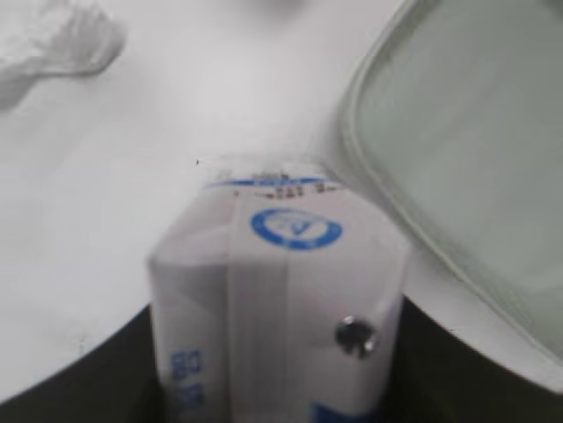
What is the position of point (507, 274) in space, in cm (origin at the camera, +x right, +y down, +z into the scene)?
(13.1, 4.6, 25.5)

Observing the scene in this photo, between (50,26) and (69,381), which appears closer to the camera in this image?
(69,381)

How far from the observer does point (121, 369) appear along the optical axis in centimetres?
6.8

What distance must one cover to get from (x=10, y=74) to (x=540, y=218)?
300mm

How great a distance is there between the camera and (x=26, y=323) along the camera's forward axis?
0.845ft

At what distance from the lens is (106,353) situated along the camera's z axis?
74mm

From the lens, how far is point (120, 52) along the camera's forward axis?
22.9 cm

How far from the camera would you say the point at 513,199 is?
0.249m

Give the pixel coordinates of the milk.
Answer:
[281, 291]

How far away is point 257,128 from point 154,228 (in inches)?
3.24

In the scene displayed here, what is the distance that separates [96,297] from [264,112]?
0.478 ft

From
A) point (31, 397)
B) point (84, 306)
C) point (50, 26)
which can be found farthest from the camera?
point (84, 306)

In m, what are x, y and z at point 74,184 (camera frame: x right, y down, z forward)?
(-0.117, -0.006, 0.243)

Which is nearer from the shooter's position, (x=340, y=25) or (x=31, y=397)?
(x=31, y=397)

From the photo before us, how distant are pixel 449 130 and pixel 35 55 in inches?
8.64

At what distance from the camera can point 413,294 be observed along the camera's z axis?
255 millimetres

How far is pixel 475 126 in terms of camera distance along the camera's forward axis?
0.240m

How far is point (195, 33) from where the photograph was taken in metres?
0.227
